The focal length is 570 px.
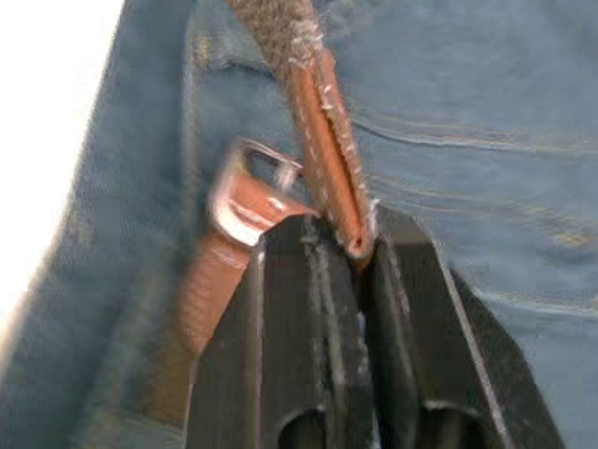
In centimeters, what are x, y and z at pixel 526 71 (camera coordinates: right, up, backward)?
(11.0, 7.4, -26.5)

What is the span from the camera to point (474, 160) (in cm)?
23.2

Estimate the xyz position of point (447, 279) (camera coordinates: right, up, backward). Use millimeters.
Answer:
(19, -7, -72)

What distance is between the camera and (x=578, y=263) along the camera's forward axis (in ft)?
0.730

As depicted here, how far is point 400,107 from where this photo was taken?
23.5 centimetres

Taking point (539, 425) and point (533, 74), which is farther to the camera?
point (533, 74)

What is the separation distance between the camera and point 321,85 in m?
0.082

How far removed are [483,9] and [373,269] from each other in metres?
0.244

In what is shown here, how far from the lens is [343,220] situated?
78 millimetres

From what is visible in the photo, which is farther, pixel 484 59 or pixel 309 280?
pixel 484 59

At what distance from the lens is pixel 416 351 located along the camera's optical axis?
63 millimetres

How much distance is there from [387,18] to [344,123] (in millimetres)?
195

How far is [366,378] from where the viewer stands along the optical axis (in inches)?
2.52

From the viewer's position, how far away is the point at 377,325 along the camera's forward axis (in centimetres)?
7.1

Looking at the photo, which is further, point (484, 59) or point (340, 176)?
point (484, 59)

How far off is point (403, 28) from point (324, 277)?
214 mm

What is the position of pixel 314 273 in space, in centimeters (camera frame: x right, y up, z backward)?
(0.2, -0.6, -7.2)

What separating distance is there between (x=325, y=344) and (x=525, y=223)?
182 mm

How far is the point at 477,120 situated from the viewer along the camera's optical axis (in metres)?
0.242

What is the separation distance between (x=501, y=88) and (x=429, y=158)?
6.2 cm
